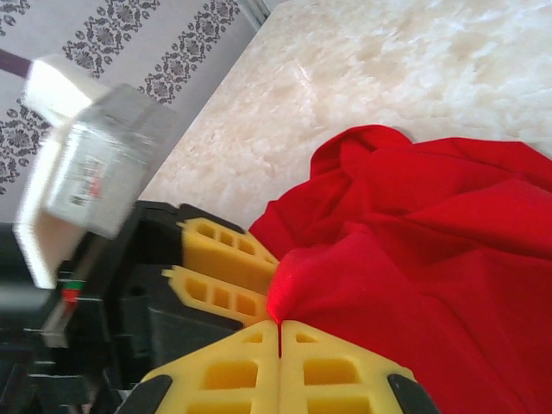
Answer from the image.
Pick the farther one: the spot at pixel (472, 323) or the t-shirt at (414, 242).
the t-shirt at (414, 242)
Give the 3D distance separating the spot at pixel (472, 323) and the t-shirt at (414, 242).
about 6.2 centimeters
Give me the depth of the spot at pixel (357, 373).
about 6.6 centimeters
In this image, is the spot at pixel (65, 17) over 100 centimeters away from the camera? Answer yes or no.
no
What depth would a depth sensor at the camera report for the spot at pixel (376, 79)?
about 43.2 centimeters
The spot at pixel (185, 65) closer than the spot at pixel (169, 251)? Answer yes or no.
no
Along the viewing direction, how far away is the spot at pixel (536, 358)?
about 17.5 centimeters
